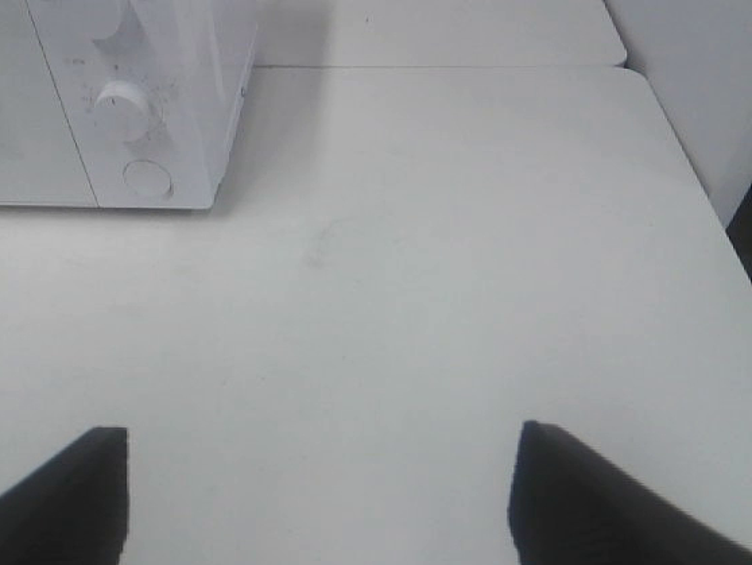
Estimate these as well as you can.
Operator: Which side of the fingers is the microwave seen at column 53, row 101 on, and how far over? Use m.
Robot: 0.176 m left
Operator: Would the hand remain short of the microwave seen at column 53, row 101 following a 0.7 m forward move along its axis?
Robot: no
